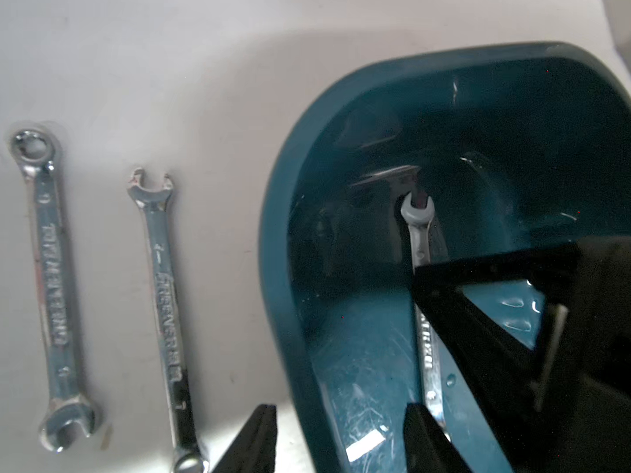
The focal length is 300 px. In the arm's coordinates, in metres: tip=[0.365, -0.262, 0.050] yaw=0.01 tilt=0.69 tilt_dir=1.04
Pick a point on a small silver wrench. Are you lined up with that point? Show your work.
Small silver wrench: at (419, 217)
Going straight down, the gripper lands at: (313, 384)
Gap right in the image ≈ 0.049 m
Gap up in the image ≈ 0.069 m
Image right, in the arm's axes = (cos(yaw), sin(yaw)) = (cos(0.01), sin(0.01)) = (1.000, 0.010)
Image up, in the arm's axes = (-sin(yaw), cos(yaw)) = (-0.010, 1.000)
Move = gap right × image right + gap up × image up = 0.049 × (1.000, 0.010) + 0.069 × (-0.010, 1.000) = (0.048, 0.069) m
New position = tip + move = (0.365, -0.262) + (0.048, 0.069) = (0.413, -0.193) m
Distance to move = √(0.048² + 0.069²) = 0.084 m
Lined up (within 0.02 m)? 0.084 ≥ 0.02, so no
